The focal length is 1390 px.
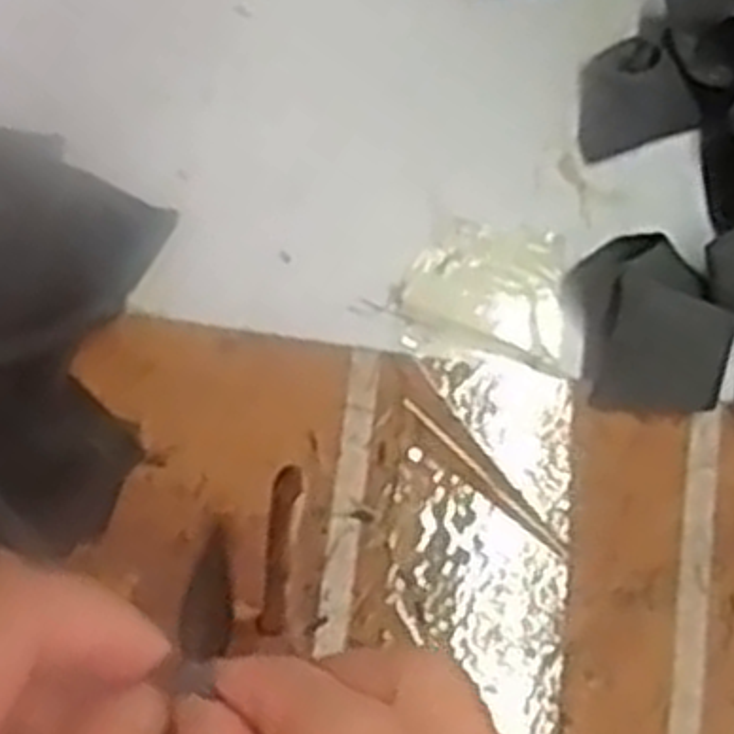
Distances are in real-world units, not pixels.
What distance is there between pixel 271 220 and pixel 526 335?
9.3 cm

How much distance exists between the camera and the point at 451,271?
467 mm

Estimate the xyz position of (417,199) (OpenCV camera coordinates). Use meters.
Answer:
(0.017, -0.057, 0.472)

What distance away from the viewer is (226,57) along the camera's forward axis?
0.472 metres

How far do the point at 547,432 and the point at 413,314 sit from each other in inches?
2.25

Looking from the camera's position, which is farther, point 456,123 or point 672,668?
point 456,123

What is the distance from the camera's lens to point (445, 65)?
0.485 meters

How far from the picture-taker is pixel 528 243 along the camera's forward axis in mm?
472

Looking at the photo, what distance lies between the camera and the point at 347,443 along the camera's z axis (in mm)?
438

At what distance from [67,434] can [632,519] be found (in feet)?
0.579

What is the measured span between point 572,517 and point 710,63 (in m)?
0.160

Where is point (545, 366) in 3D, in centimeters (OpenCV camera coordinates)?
(5.8, -0.1, 46.0)

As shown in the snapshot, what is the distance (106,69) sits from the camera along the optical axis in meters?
0.464

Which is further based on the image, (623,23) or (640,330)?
(623,23)

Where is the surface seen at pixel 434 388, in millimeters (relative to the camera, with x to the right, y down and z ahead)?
(21, 7, 446)

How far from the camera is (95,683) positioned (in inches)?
9.97

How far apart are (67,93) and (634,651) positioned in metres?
0.256

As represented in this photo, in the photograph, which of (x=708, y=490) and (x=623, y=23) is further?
(x=623, y=23)

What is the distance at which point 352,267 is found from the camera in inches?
18.27

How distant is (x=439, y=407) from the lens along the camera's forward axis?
0.444 m
